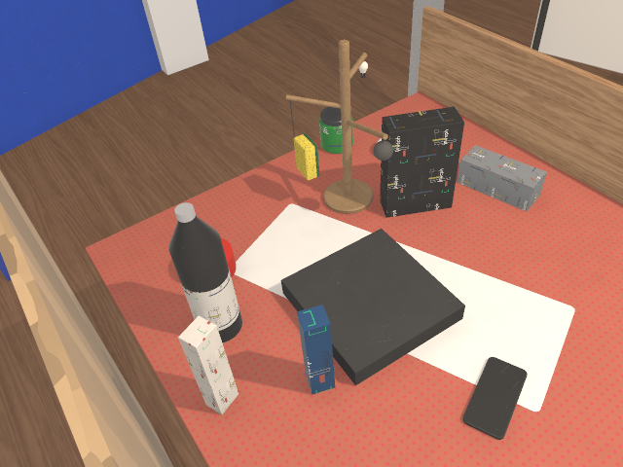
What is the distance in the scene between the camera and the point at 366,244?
1.151 m

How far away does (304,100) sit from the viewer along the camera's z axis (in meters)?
1.135

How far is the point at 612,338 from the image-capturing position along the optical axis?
39.39 inches

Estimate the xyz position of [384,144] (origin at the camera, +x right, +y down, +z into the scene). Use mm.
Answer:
(144, -174, 1066)

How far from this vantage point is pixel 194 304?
97.5 cm

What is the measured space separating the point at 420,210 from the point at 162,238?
1.987ft

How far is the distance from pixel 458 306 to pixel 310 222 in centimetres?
41.2

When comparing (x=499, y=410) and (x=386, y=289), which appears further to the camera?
(x=386, y=289)

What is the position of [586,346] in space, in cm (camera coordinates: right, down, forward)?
(50.1, 20.6, 99.1)

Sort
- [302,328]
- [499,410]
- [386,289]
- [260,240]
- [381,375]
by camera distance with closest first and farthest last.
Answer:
[302,328] < [499,410] < [381,375] < [386,289] < [260,240]

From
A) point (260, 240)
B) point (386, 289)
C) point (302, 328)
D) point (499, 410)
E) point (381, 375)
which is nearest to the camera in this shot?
point (302, 328)

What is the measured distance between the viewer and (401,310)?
102.3cm

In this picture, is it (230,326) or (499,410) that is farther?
(230,326)

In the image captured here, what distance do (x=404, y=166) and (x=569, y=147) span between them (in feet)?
1.441

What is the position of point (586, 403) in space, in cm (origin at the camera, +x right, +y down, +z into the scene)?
(46.2, 28.5, 91.5)

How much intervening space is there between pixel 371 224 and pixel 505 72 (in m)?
0.522

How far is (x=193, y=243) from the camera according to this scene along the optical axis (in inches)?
34.69

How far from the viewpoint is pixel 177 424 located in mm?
1812

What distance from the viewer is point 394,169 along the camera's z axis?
117.3cm

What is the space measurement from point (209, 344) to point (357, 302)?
1.074 ft

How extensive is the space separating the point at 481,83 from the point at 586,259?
55.6 cm

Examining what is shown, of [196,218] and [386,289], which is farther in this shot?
[386,289]

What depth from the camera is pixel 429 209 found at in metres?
1.272
